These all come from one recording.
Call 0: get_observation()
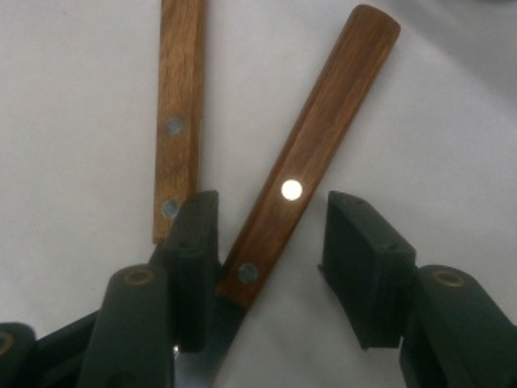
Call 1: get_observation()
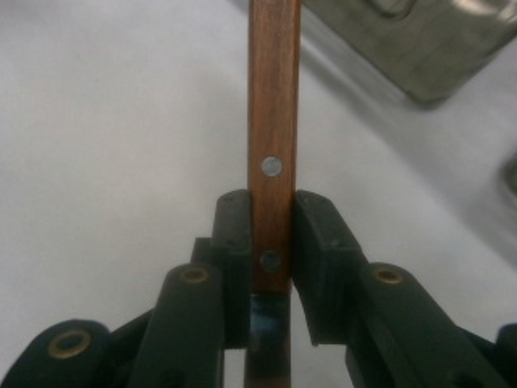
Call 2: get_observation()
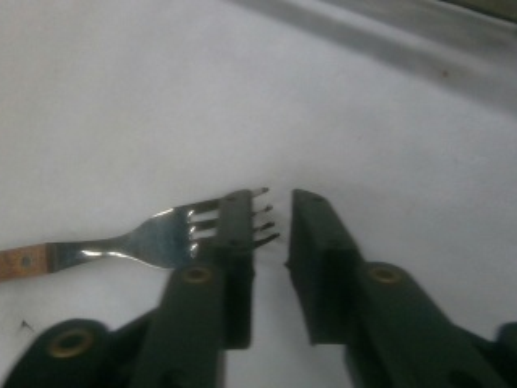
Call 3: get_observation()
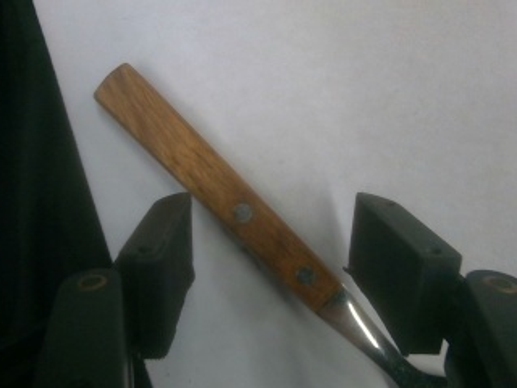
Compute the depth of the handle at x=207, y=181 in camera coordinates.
In this image, the depth of the handle at x=207, y=181 is roughly 11.1 cm.
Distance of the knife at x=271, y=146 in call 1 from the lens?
The z-distance from the camera to the knife at x=271, y=146 in call 1 is 8.8 cm.
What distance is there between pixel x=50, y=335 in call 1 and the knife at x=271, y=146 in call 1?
Taking depth into account, pixel x=50, y=335 in call 1 and the knife at x=271, y=146 in call 1 are 6.1 cm apart.
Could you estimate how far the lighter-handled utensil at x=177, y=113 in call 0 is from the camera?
The camera depth at the lighter-handled utensil at x=177, y=113 in call 0 is 11.2 cm.
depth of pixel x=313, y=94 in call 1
Pixel x=313, y=94 in call 1 has a depth from the camera of 16.8 cm.
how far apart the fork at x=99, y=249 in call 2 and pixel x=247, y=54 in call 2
Pixel x=247, y=54 in call 2 lies at a distance from the fork at x=99, y=249 in call 2 of about 10.3 cm.
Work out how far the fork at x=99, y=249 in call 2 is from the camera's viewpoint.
The distance between the lens and the fork at x=99, y=249 in call 2 is 14.9 cm.
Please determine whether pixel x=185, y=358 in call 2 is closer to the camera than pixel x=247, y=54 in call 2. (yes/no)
Yes
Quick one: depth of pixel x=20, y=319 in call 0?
The distance between the lens and pixel x=20, y=319 in call 0 is 12.2 cm.
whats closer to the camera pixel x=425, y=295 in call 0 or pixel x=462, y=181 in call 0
Between pixel x=425, y=295 in call 0 and pixel x=462, y=181 in call 0, the one that comes first in depth is pixel x=425, y=295 in call 0.
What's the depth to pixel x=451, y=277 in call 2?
From the lens, pixel x=451, y=277 in call 2 is about 10.6 cm away.
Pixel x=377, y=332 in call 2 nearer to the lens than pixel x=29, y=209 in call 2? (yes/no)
Yes
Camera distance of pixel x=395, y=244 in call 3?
The depth of pixel x=395, y=244 in call 3 is 7.8 cm.
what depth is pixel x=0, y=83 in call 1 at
Pixel x=0, y=83 in call 1 sits 17.0 cm from the camera.
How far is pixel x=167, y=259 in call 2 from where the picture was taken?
From the lens, pixel x=167, y=259 in call 2 is about 12.7 cm away.
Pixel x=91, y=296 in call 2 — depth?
From the lens, pixel x=91, y=296 in call 2 is about 15.0 cm away.
